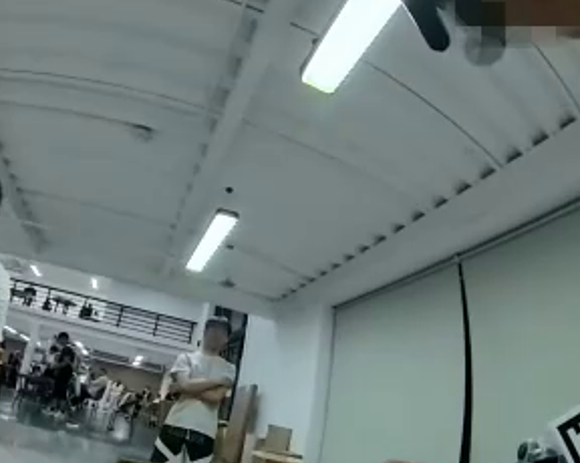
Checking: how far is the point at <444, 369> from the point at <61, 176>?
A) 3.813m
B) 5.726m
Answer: A) 3.813m
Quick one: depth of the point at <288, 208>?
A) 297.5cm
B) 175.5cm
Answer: A) 297.5cm
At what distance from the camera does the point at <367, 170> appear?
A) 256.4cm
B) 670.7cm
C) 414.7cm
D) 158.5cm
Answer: A) 256.4cm
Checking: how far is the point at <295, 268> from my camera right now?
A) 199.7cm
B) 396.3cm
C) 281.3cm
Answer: B) 396.3cm
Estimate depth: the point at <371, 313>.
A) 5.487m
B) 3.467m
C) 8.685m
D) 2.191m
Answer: B) 3.467m
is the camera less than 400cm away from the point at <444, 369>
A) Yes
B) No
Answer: A) Yes
